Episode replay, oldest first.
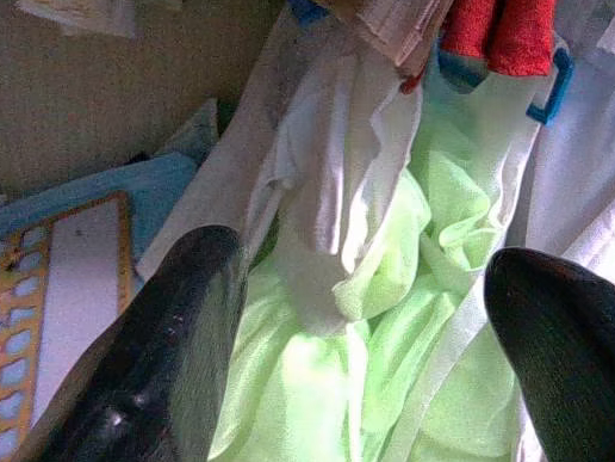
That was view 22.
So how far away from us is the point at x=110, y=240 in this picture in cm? 61.8
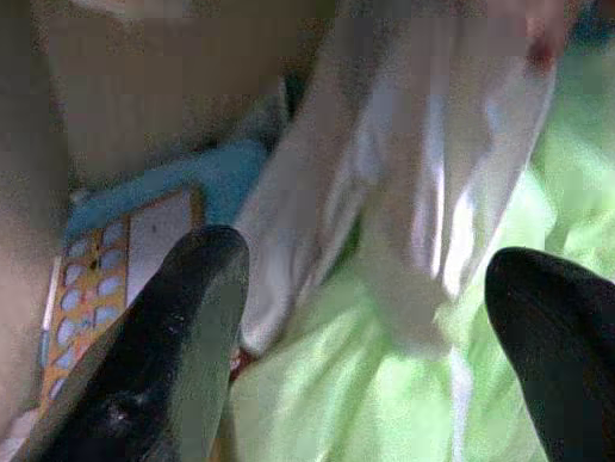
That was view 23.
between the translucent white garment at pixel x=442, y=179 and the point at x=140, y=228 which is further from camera point at x=140, y=228
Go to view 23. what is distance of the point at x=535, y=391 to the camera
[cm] 8.4
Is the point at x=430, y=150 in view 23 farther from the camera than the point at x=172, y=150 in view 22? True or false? False
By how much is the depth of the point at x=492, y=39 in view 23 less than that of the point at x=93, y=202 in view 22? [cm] 46.1
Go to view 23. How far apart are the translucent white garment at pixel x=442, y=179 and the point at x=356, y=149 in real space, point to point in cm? 8.0
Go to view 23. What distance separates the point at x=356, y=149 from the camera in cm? 32.0
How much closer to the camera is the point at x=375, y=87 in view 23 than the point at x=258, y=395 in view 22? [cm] 8.4
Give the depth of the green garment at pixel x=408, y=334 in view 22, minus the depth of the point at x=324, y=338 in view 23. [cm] 6.2
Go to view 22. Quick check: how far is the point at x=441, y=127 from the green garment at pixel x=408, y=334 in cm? 18.0
